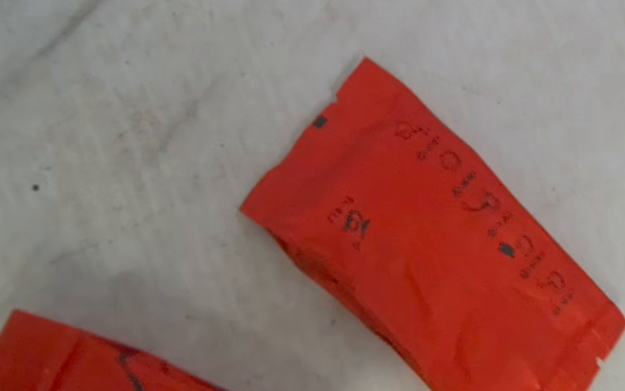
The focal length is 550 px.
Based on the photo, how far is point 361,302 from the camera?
137 millimetres

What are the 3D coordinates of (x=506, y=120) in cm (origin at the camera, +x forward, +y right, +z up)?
(16.4, 6.1, 2.2)

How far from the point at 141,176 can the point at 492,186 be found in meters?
0.092

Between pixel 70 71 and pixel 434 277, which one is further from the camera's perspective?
pixel 70 71

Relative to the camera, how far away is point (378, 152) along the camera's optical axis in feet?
0.483

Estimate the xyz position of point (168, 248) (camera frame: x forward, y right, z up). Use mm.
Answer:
(155, -34, -13)

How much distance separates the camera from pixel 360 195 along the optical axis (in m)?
0.143

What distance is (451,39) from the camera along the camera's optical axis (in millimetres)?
170

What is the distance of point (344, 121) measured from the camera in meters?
0.155

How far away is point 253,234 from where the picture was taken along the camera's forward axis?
0.511 ft

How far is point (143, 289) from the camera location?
153 mm

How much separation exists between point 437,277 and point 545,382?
0.042 metres

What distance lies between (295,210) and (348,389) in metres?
0.047

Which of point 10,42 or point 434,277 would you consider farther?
point 10,42

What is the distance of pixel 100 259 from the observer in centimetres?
15.4

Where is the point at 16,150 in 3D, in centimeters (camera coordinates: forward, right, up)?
(16.0, -6.9, 0.9)

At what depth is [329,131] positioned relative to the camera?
0.155 m

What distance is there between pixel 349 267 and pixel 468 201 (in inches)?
1.44

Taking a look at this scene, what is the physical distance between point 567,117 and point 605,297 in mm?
56

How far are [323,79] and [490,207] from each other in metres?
0.060
